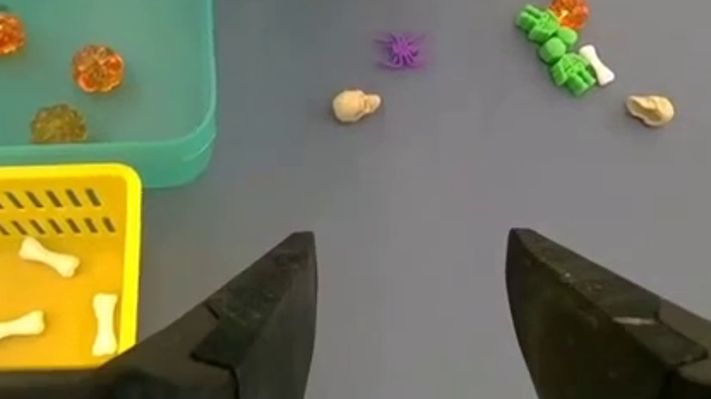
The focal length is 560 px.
An instruction says 'move ___ from the purple spider at <403, 50> to reach the white bone at <597, 60>' in the camera's view. Which word would make it wrong, left or right? left
If the white bone at <597, 60> were moved across to the opposite side of the gripper, which way would it go in the image, left or right? left
